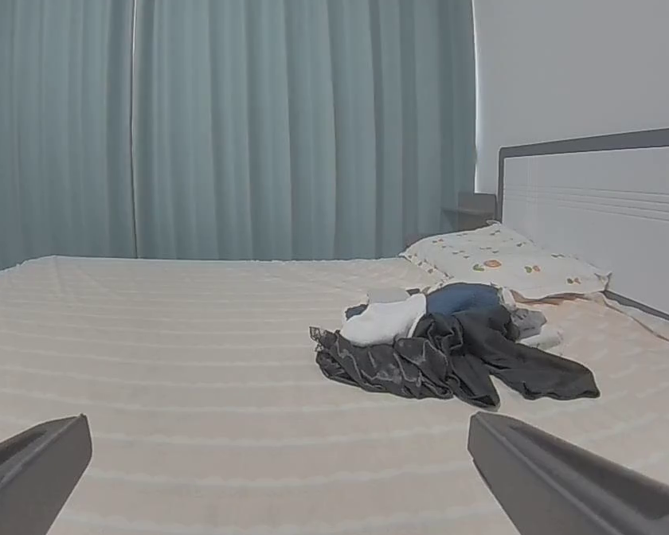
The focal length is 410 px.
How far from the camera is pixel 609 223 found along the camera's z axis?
1047 millimetres

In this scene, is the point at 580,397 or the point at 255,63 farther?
the point at 255,63

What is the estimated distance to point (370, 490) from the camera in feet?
1.442

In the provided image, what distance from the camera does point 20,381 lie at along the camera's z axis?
56.7 centimetres

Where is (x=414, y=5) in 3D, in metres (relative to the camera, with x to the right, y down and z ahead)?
(0.428, -1.265, 1.790)

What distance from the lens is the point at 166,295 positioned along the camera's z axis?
112.4 cm

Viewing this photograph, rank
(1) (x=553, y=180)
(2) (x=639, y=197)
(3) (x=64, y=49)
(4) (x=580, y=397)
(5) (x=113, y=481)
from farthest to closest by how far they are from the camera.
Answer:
(3) (x=64, y=49) → (1) (x=553, y=180) → (2) (x=639, y=197) → (4) (x=580, y=397) → (5) (x=113, y=481)

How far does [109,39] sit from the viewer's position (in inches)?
65.31

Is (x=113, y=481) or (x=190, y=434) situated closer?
(x=113, y=481)

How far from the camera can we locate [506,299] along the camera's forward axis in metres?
0.919

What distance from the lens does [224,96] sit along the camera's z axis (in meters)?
1.795

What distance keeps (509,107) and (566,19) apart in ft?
1.603

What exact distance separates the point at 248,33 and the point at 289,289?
4.260ft

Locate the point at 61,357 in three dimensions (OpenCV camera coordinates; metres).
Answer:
(-0.508, 0.184, 0.676)

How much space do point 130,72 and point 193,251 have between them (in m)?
0.950

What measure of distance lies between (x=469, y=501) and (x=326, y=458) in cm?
17.3

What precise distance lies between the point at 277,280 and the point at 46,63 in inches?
67.09

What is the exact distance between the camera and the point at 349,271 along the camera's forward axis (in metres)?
1.473

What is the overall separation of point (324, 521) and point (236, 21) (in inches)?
78.58

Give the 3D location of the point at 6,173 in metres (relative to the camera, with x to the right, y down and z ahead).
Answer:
(-1.737, -0.472, 1.743)

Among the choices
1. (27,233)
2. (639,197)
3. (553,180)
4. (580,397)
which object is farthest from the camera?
(27,233)

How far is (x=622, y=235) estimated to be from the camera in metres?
0.998
